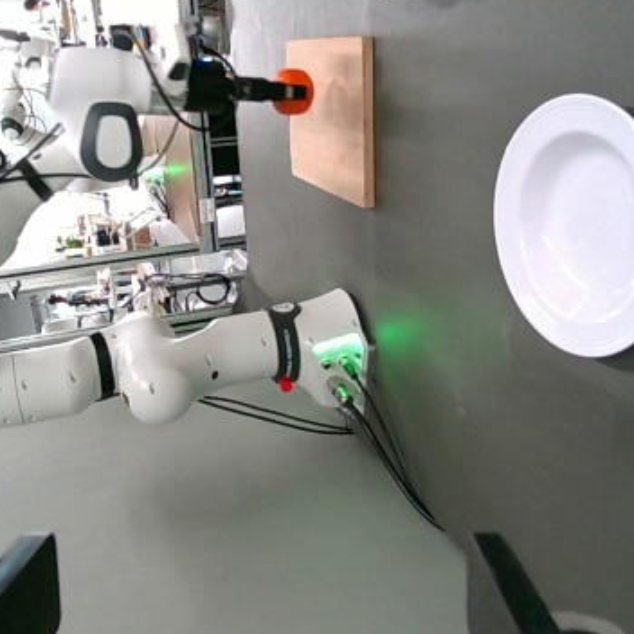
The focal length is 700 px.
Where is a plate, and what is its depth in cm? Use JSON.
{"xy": [584, 195], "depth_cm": 59.9}
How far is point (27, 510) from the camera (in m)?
1.060
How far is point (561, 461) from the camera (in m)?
0.698
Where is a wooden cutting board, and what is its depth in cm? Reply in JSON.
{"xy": [332, 135], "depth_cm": 109.8}
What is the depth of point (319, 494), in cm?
106.3
